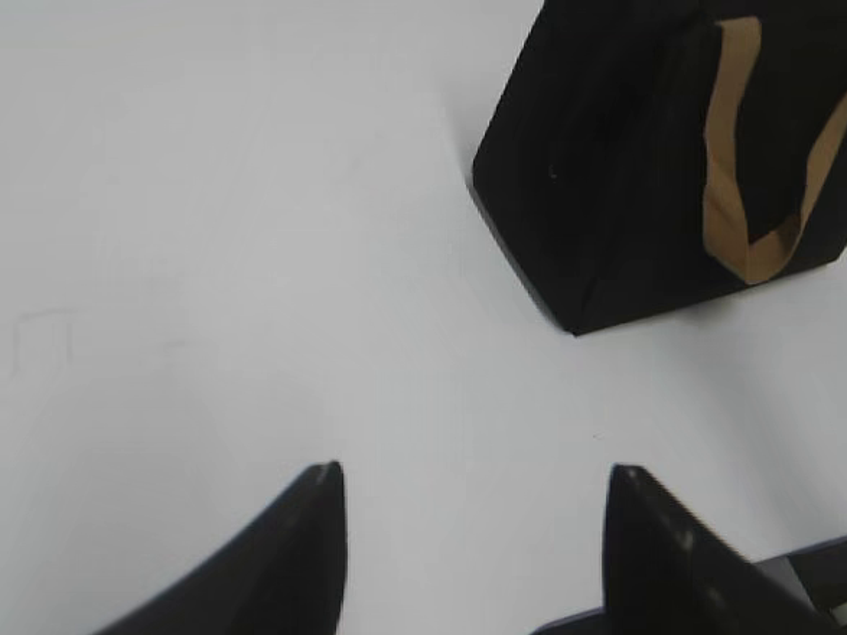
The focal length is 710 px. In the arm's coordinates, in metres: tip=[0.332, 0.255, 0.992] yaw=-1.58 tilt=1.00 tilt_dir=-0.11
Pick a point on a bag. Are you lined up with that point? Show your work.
Bag: at (684, 152)
Where the gripper would land, going straight down: below the picture
Error right in the picture: about 0.127 m
Error up in the picture: about 0.246 m
Picture right, in the arm's axes = (cos(yaw), sin(yaw)) = (cos(-1.58), sin(-1.58)) = (-0.009, -1.000)
Picture up, in the arm's axes = (-sin(yaw), cos(yaw)) = (1.000, -0.009)
Move = error right * picture right + error up * picture up = 0.127 * (-0.009, -1.000) + 0.246 * (1.000, -0.009) = (0.245, -0.129) m
Target = tip + move = (0.332, 0.255) + (0.245, -0.129) = (0.577, 0.126) m
Length of the move = sqrt(0.245^2 + (-0.129)^2) = 0.277 m
Lined up (within 0.02 m)? 0.277 >= 0.02, so no
